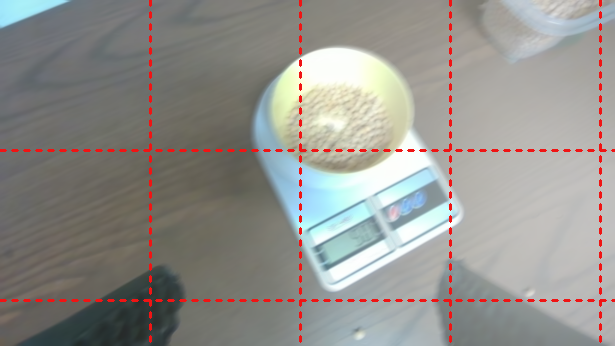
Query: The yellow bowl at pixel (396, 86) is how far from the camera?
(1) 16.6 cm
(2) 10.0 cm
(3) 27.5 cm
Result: (3) 27.5 cm
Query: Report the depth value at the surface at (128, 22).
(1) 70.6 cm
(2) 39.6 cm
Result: (2) 39.6 cm
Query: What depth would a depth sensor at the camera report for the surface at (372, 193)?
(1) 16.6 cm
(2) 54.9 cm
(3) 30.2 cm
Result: (3) 30.2 cm
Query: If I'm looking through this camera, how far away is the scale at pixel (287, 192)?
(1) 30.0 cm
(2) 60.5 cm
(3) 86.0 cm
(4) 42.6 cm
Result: (1) 30.0 cm
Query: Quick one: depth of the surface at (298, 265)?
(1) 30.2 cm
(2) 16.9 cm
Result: (1) 30.2 cm
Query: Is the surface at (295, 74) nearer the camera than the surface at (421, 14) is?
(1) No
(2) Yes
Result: (2) Yes
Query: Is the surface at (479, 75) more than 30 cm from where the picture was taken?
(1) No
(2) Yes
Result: (2) Yes
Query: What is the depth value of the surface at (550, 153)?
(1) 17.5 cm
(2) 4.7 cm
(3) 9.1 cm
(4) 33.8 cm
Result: (4) 33.8 cm
